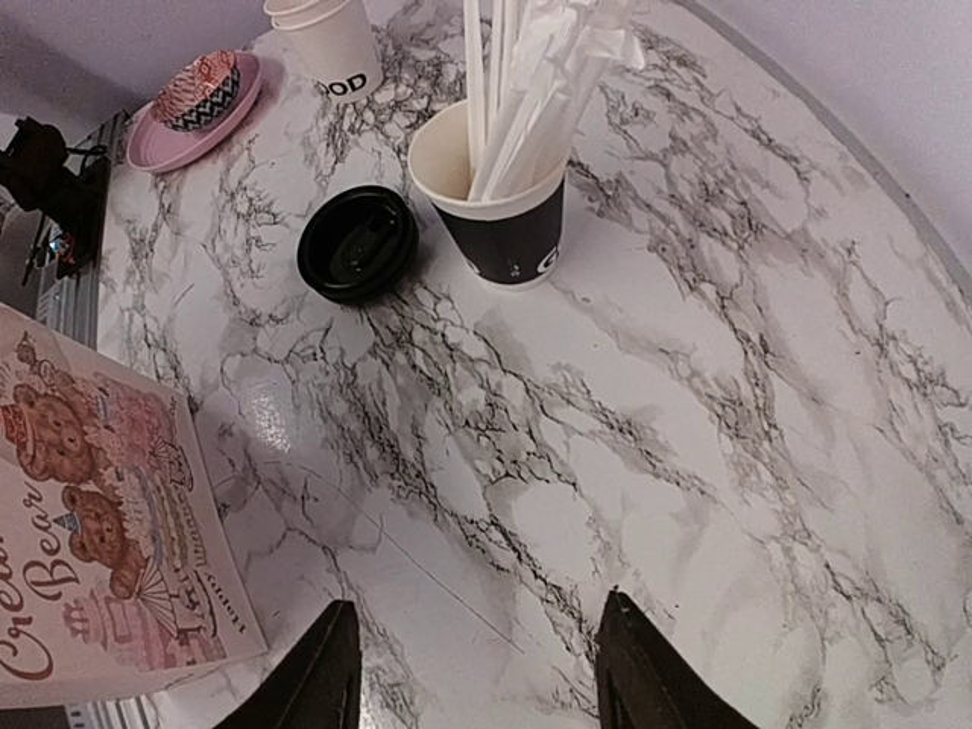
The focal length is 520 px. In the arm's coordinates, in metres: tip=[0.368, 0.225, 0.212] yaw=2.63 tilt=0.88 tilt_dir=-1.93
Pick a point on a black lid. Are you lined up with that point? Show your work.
Black lid: pixel (359, 242)
Spot straight below the gripper: (540, 592)
Gap right in the picture ≈ -0.118 m
Gap up in the picture ≈ 0.241 m
Picture right, in the arm's axes = (cos(yaw), sin(yaw)) = (cos(2.63), sin(2.63)) = (-0.872, 0.490)
Picture up, in the arm's axes = (-sin(yaw), cos(yaw)) = (-0.490, -0.872)
Move = gap right * picture right + gap up * picture up = -0.118 * (-0.872, 0.490) + 0.241 * (-0.490, -0.872) = (-0.015, -0.268) m
Goal = tip + move = (0.368, 0.225) + (-0.015, -0.268) = (0.353, -0.043) m
Distance to move = sqrt((-0.015)^2 + (-0.268)^2) = 0.268 m
Lined up (within 0.02 m)? 0.268 >= 0.02, so no
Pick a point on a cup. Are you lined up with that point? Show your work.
Cup: pixel (508, 239)
Spot straight below the gripper: (540, 592)
Gap right in the picture ≈ -0.004 m
Gap up in the picture ≈ 0.186 m
Picture right, in the arm's axes = (cos(yaw), sin(yaw)) = (cos(2.63), sin(2.63)) = (-0.872, 0.490)
Picture up, in the arm's axes = (-sin(yaw), cos(yaw)) = (-0.490, -0.872)
Move = gap right * picture right + gap up * picture up = -0.004 * (-0.872, 0.490) + 0.186 * (-0.490, -0.872) = (-0.088, -0.164) m
Goal = tip + move = (0.368, 0.225) + (-0.088, -0.164) = (0.280, 0.061) m
Distance to move = sqrt((-0.088)^2 + (-0.164)^2) = 0.186 m
Lined up (within 0.02 m)? 0.186 >= 0.02, so no
